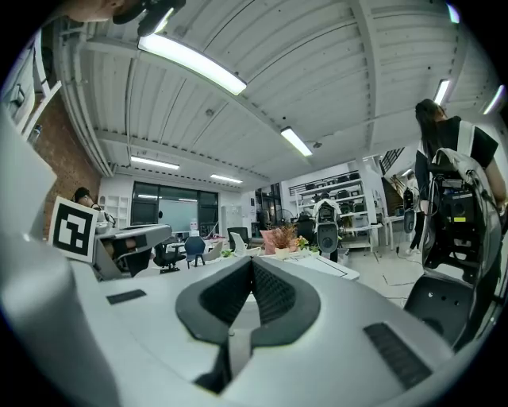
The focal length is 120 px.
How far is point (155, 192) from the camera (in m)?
3.711
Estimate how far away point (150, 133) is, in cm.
181.6
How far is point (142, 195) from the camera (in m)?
3.342
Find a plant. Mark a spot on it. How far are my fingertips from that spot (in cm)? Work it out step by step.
Where the fingertips would meet: pixel (244, 254), depth ≈ 10.7 cm
Plant: pixel (282, 235), depth ≈ 81.2 cm
Forward = object depth − fingertip depth = 81.2 − 10.7 = 70.5 cm
Right of the fingertips ≈ 22.8 cm
Down from the fingertips ≈ 21.6 cm
Total distance = √(forward² + right² + down²) = √(70.5² + 22.8² + 21.6²) = 77.2 cm
